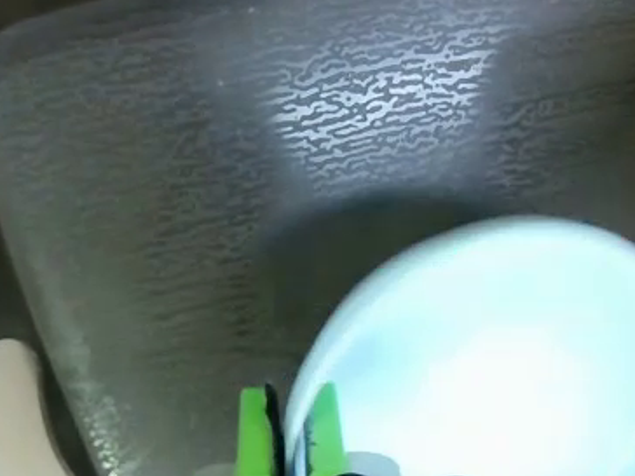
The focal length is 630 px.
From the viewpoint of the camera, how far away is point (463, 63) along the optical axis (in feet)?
0.576

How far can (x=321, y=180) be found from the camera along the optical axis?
0.175m

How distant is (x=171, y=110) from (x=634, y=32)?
155 mm

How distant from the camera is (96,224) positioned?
6.30 inches

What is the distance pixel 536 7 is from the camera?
178 millimetres

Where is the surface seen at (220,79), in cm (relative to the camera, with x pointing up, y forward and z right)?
(4.1, 15.8, -2.5)

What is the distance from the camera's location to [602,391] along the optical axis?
17.9cm

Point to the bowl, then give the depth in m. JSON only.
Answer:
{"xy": [503, 368], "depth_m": 0.175}

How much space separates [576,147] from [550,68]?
28 mm

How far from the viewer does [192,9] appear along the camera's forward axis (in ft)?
0.495

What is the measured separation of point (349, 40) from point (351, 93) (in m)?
0.014

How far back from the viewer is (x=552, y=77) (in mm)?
186

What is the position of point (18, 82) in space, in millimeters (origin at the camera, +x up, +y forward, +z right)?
(39, 143, -75)

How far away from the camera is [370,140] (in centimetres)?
17.5
